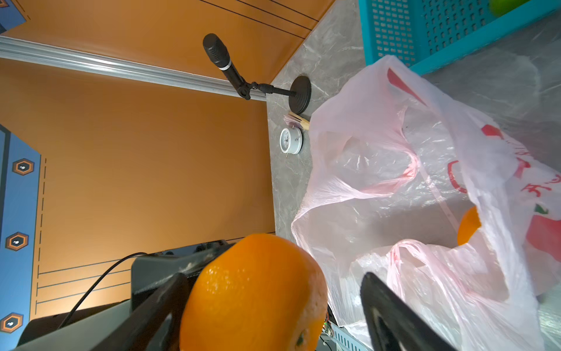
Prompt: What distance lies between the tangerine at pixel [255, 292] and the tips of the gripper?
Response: 2.3 cm.

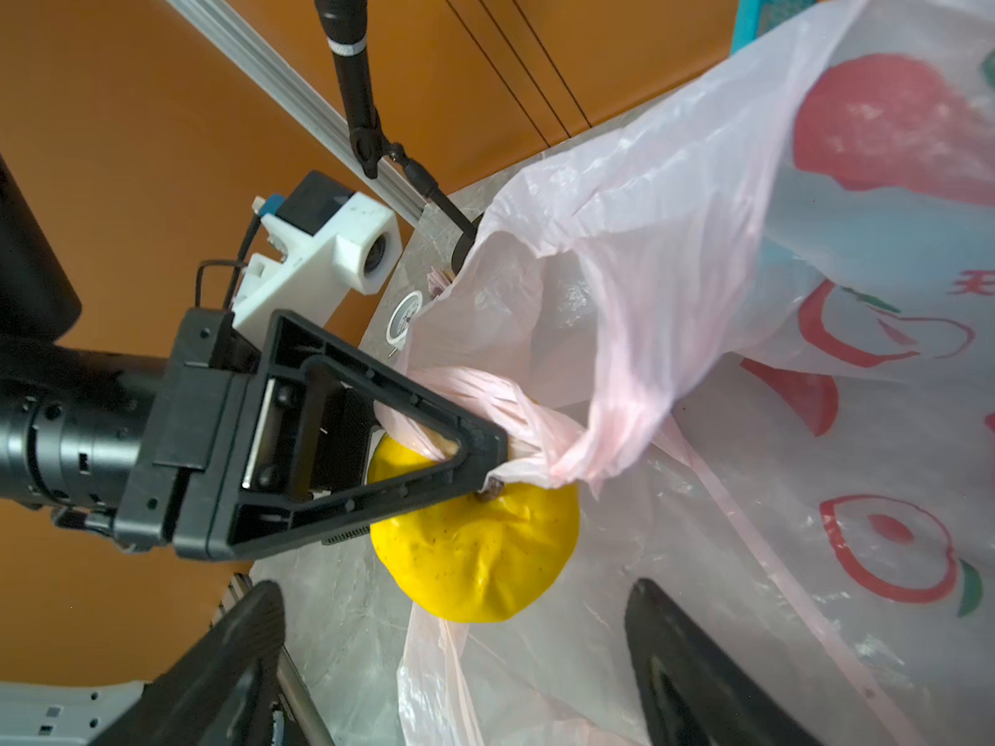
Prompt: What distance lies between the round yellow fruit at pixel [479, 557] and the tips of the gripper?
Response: 4.6 cm.

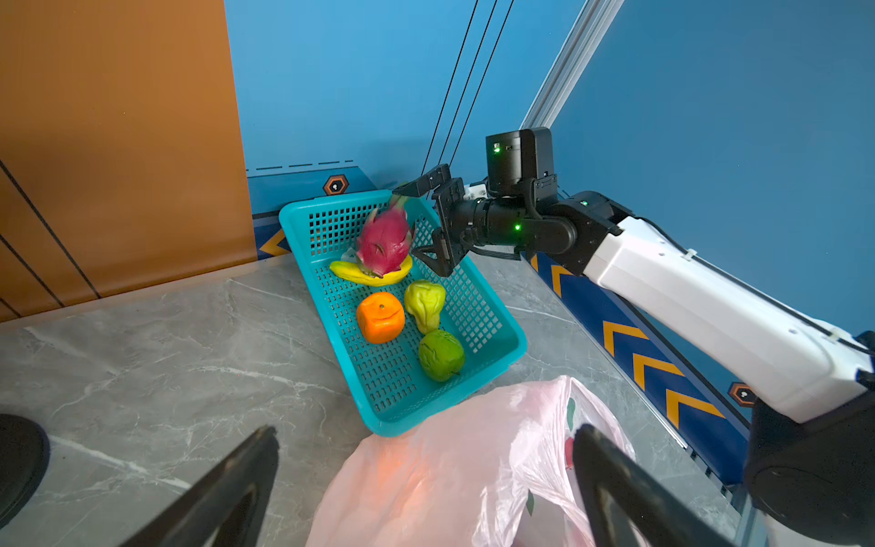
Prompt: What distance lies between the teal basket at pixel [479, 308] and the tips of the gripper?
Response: 42.4 cm.

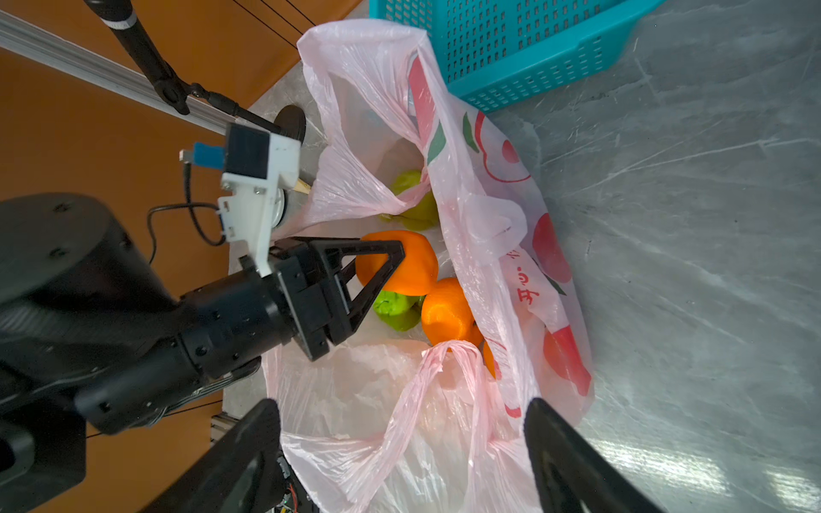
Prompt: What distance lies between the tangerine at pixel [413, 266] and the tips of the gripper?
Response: 15.9 cm.

